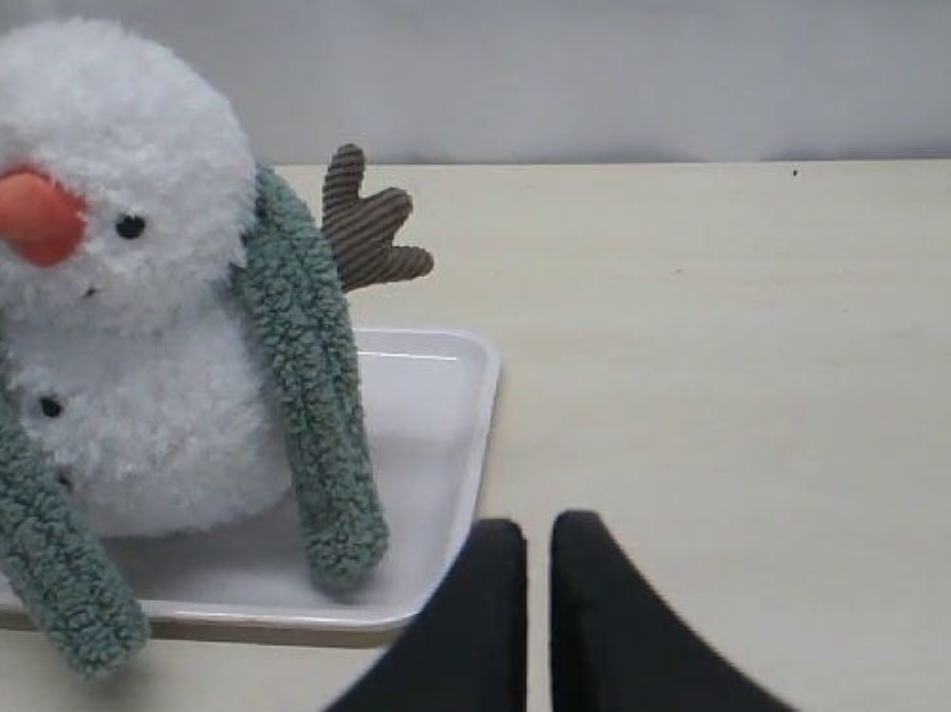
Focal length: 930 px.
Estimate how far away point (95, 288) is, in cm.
29.9
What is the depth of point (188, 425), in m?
0.323
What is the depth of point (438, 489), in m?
0.400
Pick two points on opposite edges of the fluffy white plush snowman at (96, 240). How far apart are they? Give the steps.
Real span ~ 17.8 cm
Endpoints: (70, 21), (131, 535)
Span in the image = sqrt((131 - 70)**2 + (535 - 21)**2) = 518 px
